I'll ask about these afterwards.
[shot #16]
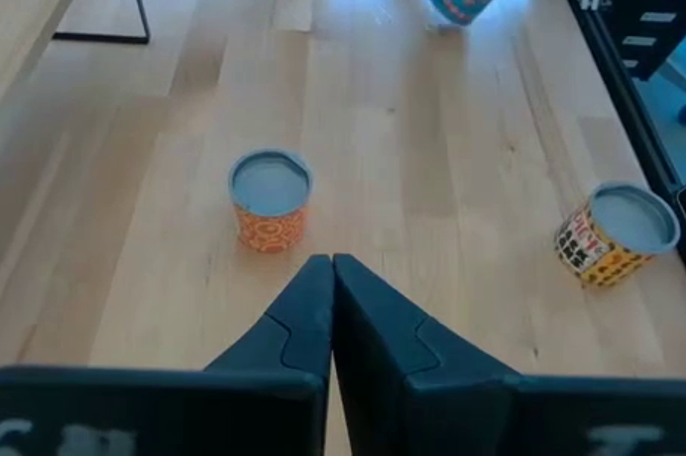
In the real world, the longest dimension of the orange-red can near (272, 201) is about 8.3 centimeters.
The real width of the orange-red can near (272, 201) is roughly 5.8 centimeters.
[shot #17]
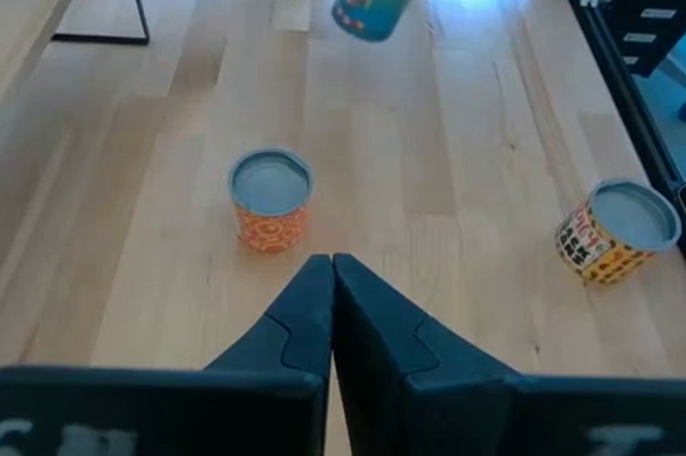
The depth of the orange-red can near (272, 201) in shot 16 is 37.4 centimeters.
